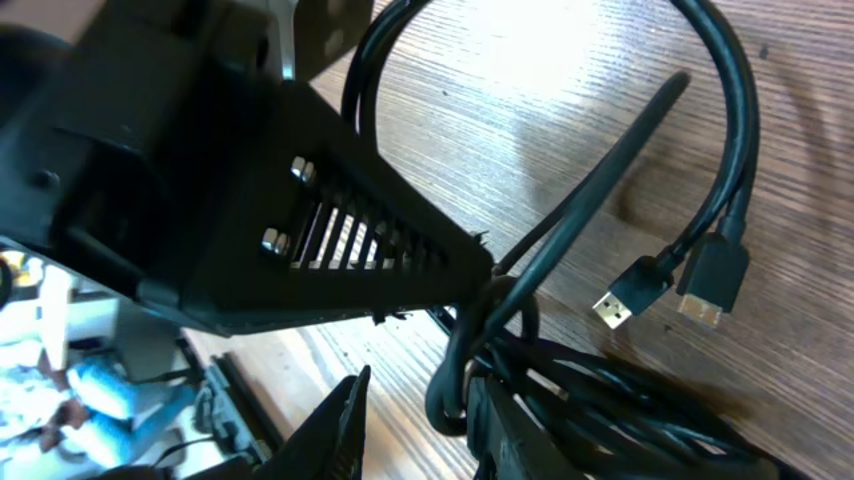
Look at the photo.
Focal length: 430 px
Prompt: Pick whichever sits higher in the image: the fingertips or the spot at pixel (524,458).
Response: the fingertips

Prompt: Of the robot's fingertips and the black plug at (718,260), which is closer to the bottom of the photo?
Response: the robot's fingertips

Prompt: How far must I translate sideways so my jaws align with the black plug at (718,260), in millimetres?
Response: right 89mm

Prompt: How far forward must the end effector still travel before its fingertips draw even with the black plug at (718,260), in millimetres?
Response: ~44mm

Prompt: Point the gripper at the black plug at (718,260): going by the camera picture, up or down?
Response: up

